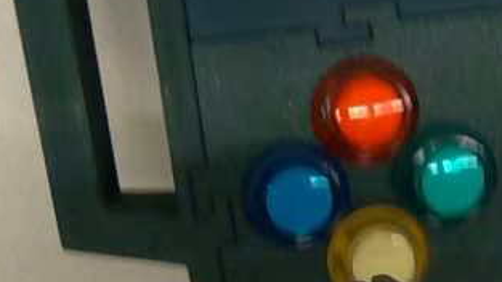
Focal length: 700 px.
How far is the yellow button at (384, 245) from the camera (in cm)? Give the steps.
Real size ≈ 3.1 cm
Opposite edges: (329, 245), (427, 245)
Size in the image = 427 - 329 = 98 px
Distance = focal length × real size / size in the image = 700 × 3.1 / 98 = 22.1 cm
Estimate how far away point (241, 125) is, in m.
0.210
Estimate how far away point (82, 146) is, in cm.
20.9
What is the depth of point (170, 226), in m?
0.214
